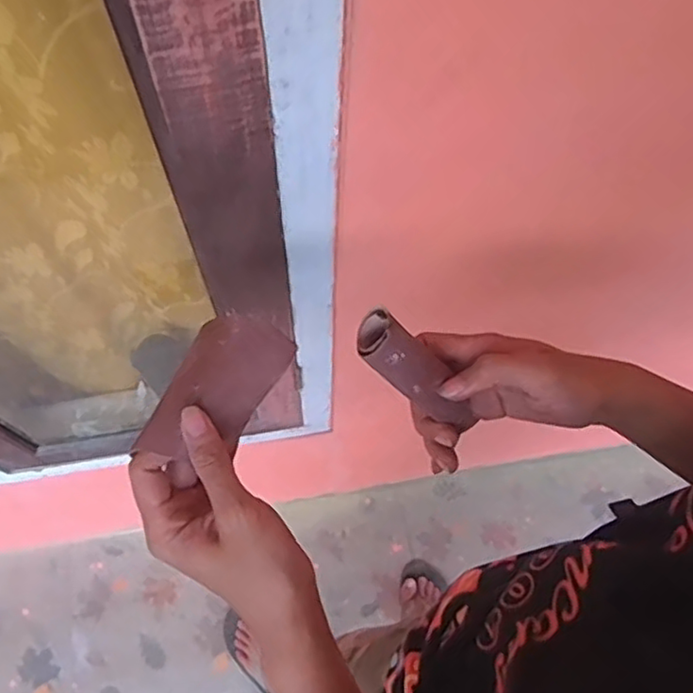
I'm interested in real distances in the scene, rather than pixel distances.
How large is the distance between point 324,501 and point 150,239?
39.07 inches

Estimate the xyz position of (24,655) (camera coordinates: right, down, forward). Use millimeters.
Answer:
(-706, 677, 1353)

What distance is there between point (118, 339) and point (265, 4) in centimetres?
65.8

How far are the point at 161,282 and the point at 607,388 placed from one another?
477 millimetres

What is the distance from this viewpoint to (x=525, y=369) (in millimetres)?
401

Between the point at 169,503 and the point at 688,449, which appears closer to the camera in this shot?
the point at 169,503

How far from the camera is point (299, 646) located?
14.15 inches

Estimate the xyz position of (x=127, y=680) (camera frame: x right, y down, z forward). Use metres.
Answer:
(-0.477, 0.728, 1.357)

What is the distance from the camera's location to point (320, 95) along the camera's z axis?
0.39 metres

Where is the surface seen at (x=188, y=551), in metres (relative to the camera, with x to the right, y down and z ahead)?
(-0.089, 0.115, 0.355)

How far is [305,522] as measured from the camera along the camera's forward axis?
4.820 feet

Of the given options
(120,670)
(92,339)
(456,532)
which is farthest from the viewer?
(456,532)

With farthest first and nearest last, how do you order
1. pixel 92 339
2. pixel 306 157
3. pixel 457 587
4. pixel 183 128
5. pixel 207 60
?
pixel 92 339 > pixel 457 587 > pixel 306 157 > pixel 183 128 > pixel 207 60

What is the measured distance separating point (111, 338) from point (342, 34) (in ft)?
2.10

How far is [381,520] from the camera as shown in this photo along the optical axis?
1518mm

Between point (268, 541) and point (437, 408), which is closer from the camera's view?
point (268, 541)

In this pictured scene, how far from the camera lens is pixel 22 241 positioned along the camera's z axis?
0.67 m

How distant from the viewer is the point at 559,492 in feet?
5.11

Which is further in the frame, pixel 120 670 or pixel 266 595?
pixel 120 670

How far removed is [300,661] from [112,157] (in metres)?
0.40

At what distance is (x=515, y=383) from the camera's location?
40.5 cm

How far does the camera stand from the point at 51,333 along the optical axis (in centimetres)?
83.5

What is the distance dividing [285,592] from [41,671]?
130.0 cm
